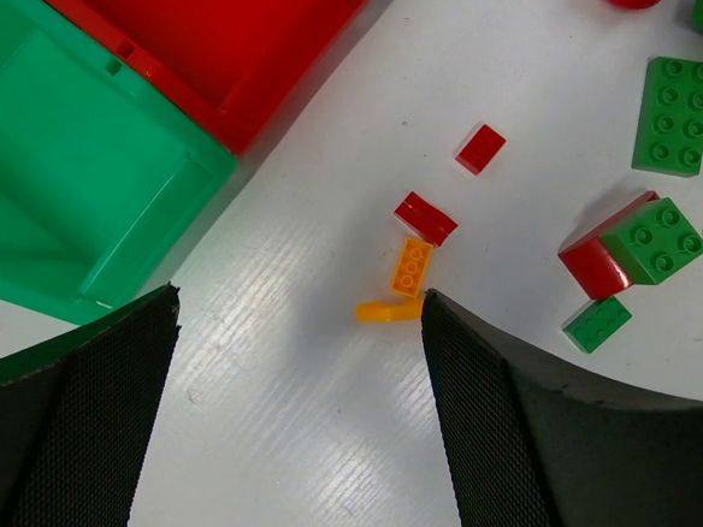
### The red-and-green block at <637, 244> on the left side of the tool?
no

### To center the gripper on the green bin at <65, 166>, go left or right?
left

### In image terms, is the green plate at <669, 116> left of the end effector?
no

### Tell me the along-axis distance from the gripper's tips to the green plate at <669, 116>.
13.7 centimetres

### Give the along-axis distance from the fingertip plane to the green bin at <65, 166>.
13.7 centimetres

